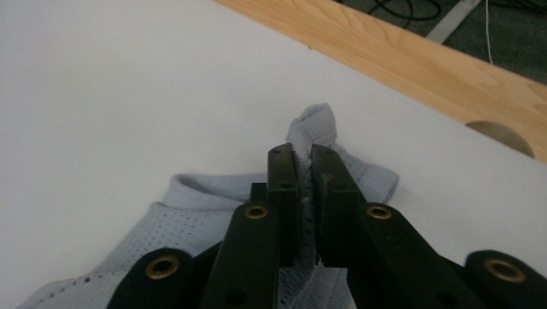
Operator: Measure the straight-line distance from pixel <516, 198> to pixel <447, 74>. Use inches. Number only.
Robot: 4.9
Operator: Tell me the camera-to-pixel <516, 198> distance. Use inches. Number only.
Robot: 6.4
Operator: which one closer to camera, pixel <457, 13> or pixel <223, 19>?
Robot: pixel <223, 19>
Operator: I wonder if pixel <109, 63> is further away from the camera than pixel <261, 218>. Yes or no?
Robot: yes
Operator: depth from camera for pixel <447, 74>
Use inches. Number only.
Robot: 9.5
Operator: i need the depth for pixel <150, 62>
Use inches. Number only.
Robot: 9.1
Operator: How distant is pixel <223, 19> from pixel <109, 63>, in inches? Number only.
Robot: 4.2
